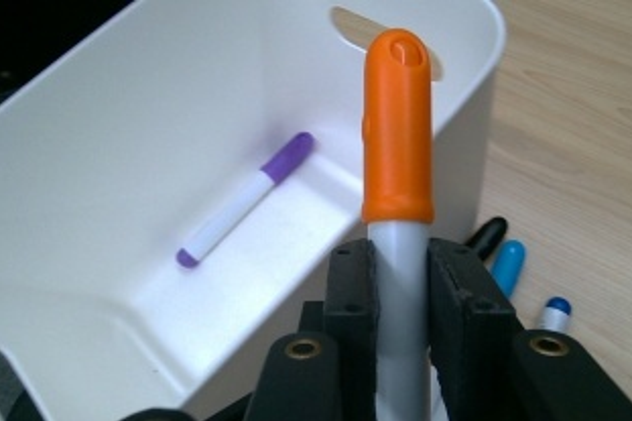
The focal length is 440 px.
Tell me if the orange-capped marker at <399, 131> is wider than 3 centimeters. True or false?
false
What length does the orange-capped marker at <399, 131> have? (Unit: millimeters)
42 millimeters
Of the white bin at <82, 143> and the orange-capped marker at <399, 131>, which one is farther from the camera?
the white bin
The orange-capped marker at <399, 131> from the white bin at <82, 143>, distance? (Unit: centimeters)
22.0 centimeters
